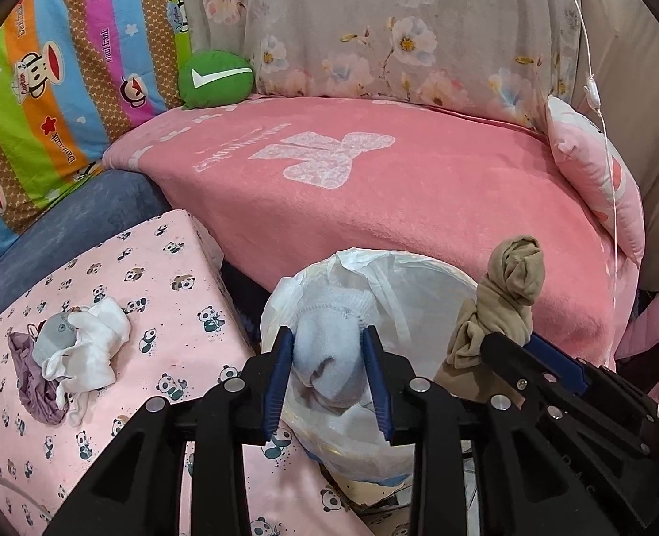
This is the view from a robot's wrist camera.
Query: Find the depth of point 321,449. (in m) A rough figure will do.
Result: 0.17 metres
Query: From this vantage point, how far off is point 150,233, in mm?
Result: 398 millimetres
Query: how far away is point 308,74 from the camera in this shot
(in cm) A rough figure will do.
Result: 87 centimetres
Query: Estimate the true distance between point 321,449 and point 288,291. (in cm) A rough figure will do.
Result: 16 centimetres
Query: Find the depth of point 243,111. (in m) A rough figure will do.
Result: 0.79 metres
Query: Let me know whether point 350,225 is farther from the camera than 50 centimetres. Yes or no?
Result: No
